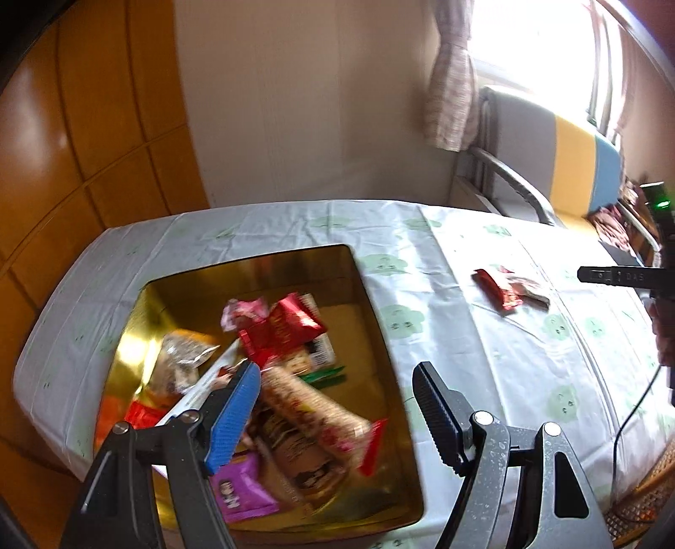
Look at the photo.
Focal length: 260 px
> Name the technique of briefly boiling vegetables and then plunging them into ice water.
Blanching.
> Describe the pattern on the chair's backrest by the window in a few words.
Wide grey, yellow and blue vertical stripes.
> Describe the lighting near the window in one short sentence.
Bright daylight makes the window look overexposed and washed out.
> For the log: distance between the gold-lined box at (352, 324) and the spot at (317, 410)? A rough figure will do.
about 13 cm
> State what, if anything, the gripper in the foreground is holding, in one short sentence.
The gripper's jaws are open and it isn't holding anything.
